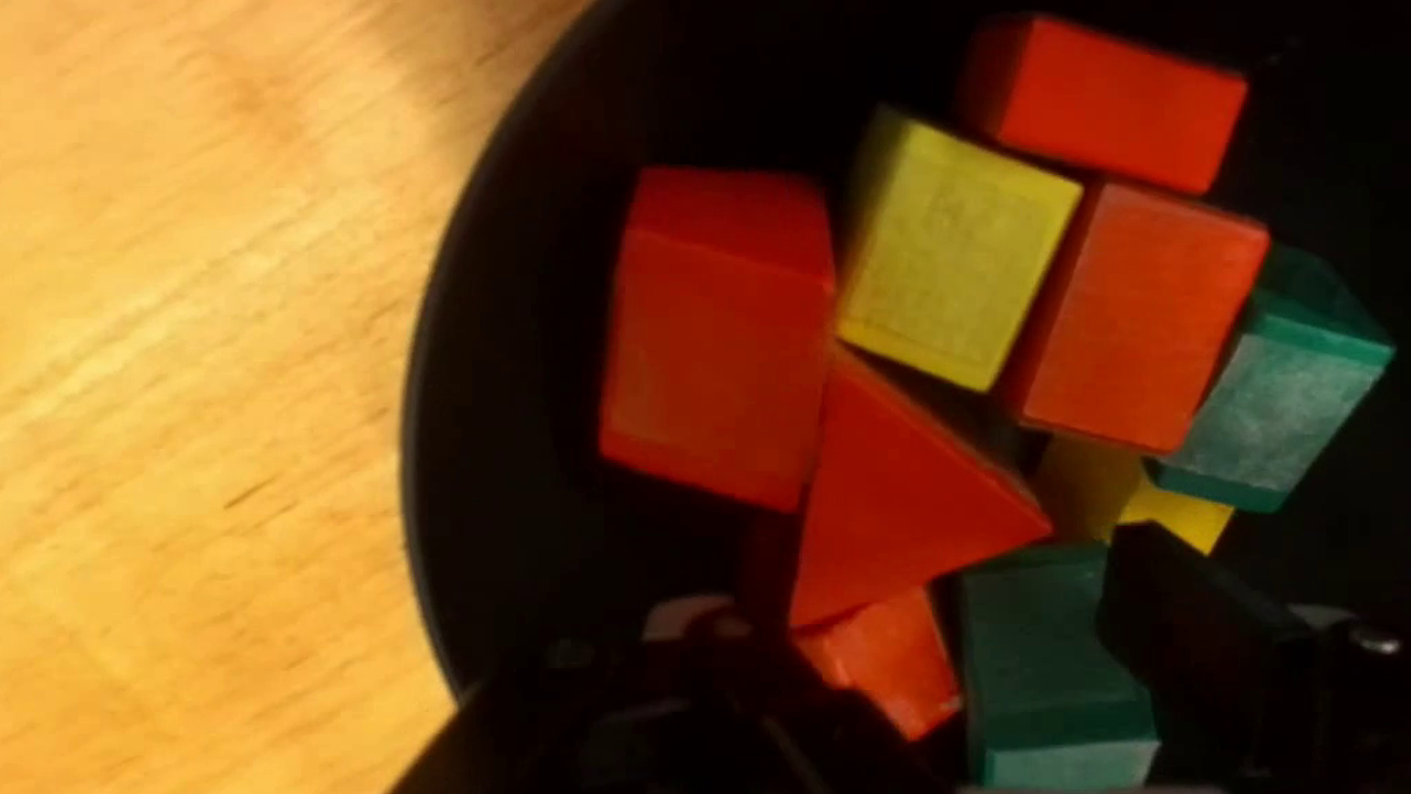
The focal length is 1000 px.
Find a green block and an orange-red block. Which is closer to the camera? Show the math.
Green block: pixel (1058, 674), depth: about 16.5 cm
Orange-red block: pixel (1144, 315), depth: about 14.3 cm
Comparison: 14.3 < 16.5
Closer to the camera: orange-red block
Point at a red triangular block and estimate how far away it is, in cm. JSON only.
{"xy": [906, 496], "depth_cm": 15.1}
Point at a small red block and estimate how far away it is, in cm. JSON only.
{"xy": [886, 657], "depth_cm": 16.5}
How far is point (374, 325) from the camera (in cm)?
18.6
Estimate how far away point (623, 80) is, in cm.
13.2
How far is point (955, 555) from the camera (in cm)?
15.6
